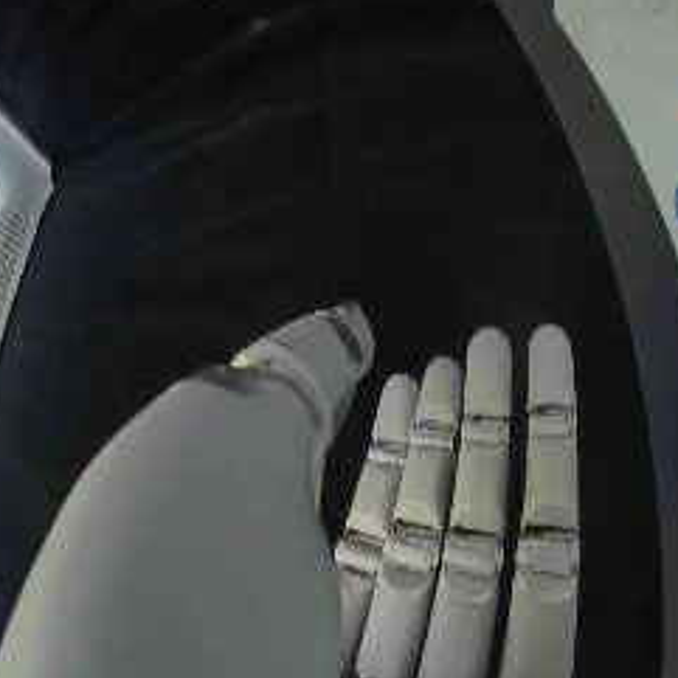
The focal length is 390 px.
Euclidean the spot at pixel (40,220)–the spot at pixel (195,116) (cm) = 78
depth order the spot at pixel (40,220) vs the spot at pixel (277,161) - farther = spot at pixel (40,220)
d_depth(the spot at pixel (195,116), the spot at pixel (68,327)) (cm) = 15
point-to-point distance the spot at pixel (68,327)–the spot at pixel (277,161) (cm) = 64
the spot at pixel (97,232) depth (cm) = 98
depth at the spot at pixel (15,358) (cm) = 93
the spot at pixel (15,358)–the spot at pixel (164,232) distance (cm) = 64
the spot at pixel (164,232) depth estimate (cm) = 85
